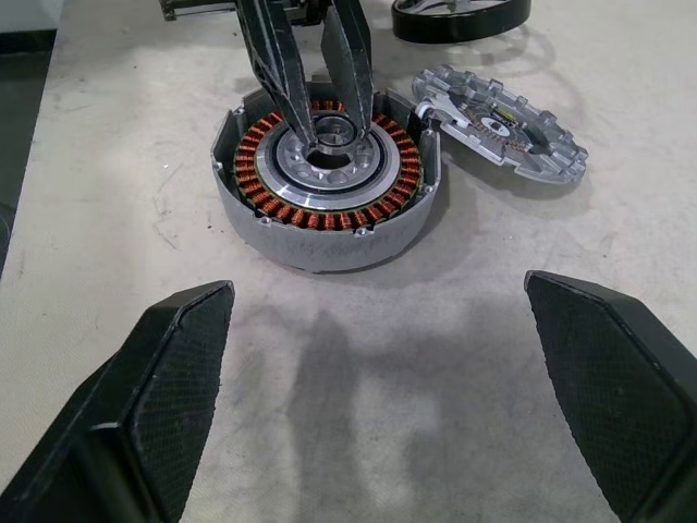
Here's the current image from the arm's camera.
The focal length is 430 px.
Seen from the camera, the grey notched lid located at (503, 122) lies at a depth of 207 mm.
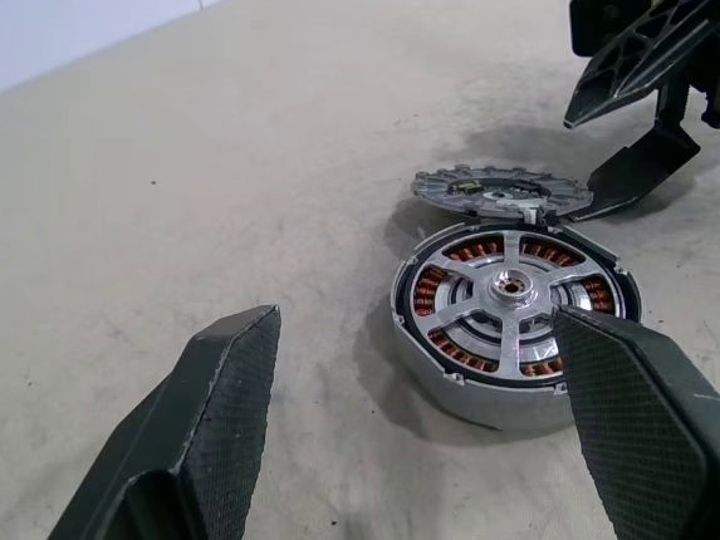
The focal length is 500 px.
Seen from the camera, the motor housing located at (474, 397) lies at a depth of 165 mm.
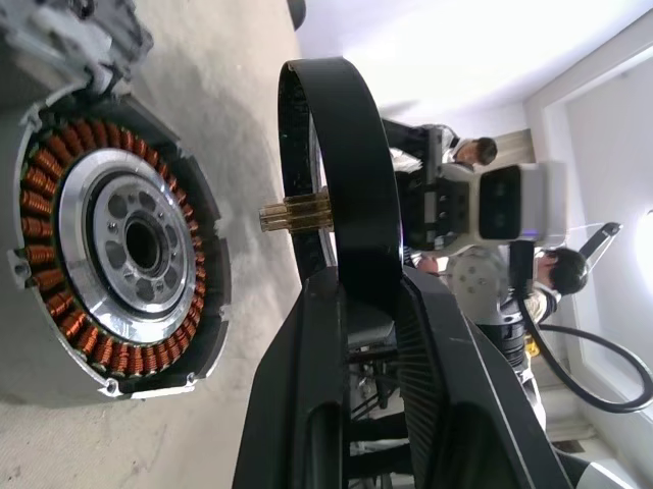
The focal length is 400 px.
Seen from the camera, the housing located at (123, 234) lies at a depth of 137 mm.
